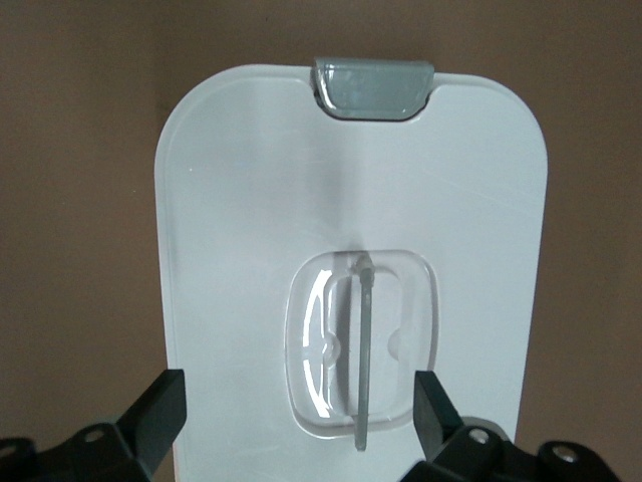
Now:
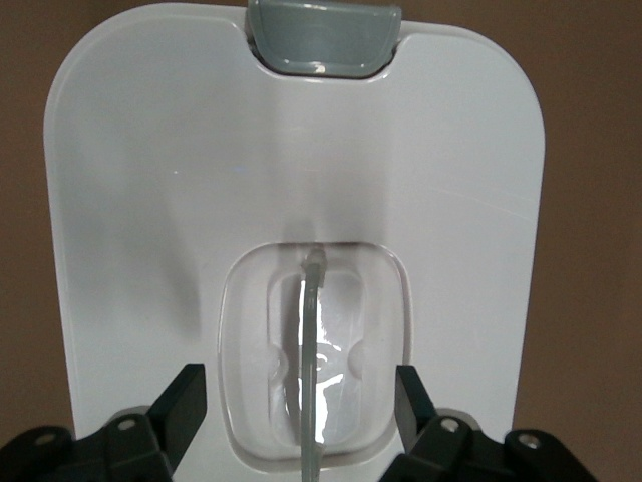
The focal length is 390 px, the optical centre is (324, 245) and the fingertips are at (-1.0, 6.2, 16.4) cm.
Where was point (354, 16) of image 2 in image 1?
[397, 73]
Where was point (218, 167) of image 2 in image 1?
[289, 193]
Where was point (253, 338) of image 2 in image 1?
[312, 328]
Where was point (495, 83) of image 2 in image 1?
[506, 120]
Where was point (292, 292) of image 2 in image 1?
[344, 291]
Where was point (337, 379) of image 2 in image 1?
[379, 360]
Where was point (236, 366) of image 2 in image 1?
[298, 350]
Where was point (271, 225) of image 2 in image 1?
[328, 238]
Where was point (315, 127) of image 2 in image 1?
[365, 159]
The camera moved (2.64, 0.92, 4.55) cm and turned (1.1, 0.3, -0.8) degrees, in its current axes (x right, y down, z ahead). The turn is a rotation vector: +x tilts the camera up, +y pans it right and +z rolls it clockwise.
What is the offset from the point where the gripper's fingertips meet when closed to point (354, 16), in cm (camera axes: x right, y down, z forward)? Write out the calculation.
Same point in image 1: (397, 73)
Lens distortion: small
Without the rotation = (397, 73) rotated by (-1.1, -0.3, 0.8) degrees = (397, 83)
Shift in y = 83 - 16 = 67 px
Pixels from centre = 83 - 245 = -162 px
Depth = (focal length * move down - pixels from centre * move ahead) / shift = (390 * 0.92 - (-162) * 4.55) / 67 = (358.8 - (-737.1)) / 67 = 1095.9 / 67 = 16.4 cm
Right of the camera = (x - centre x) * depth / focal length = (354 - 324) * 16.4 / 390 = 1.3 cm
Down from the camera = (y - centre y) * depth / focal length = (16 - 245) * 16.4 / 390 = -9.6 cm
Offset = (right, down, depth) - fingertips = (1.3, -9.6, 16.4) - (-1.0, 6.2, 16.4) = (2.3, -15.8, 0.0) cm
Between the fingers? no
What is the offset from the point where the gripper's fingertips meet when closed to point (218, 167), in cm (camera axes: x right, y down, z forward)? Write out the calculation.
Same point in image 1: (289, 193)
Lens distortion: small
Without the rotation = (289, 193) rotated by (-1.1, -0.3, 0.8) degrees = (288, 200)
Shift in x = 288 - 218 = 70 px
Pixels from centre = 288 - 324 = -36 px
Depth = (focal length * move right - pixels from centre * move ahead) / shift = (390 * 2.64 - (-36) * 4.55) / 70 = (1029.6 - (-163.8)) / 70 = 1193.4 / 70 = 17.0 cm
Right of the camera = (x - centre x) * depth / focal length = (218 - 324) * 17.0 / 390 = -4.6 cm
Down from the camera = (y - centre y) * depth / focal length = (167 - 245) * 17.0 / 390 = -3.4 cm
Offset = (right, down, depth) - fingertips = (-4.6, -3.4, 17.0) - (-1.0, 6.2, 16.4) = (-3.6, -9.6, 0.6) cm
Between the fingers? no
